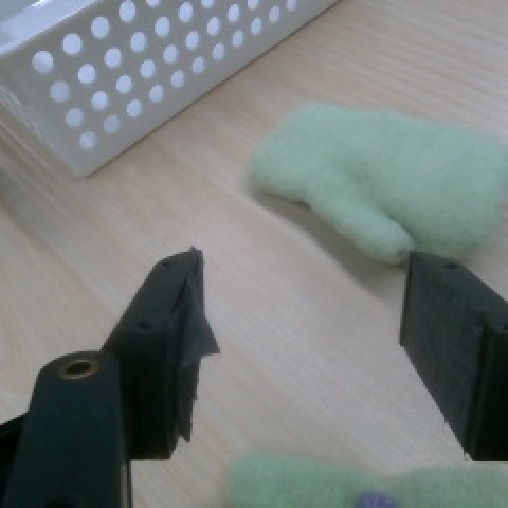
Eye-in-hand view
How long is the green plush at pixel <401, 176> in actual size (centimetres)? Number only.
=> 12
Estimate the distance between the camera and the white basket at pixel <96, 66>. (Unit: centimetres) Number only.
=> 21
